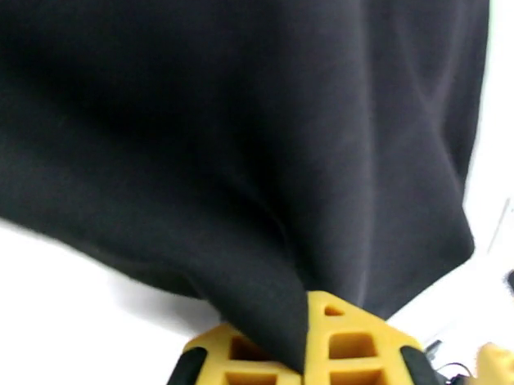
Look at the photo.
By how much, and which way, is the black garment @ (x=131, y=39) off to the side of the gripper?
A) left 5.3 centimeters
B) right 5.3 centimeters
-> A
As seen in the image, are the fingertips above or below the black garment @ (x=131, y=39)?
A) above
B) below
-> B
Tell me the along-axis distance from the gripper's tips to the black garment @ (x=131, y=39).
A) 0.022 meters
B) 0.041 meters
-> B
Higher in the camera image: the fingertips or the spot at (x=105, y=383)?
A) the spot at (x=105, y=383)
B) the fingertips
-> B
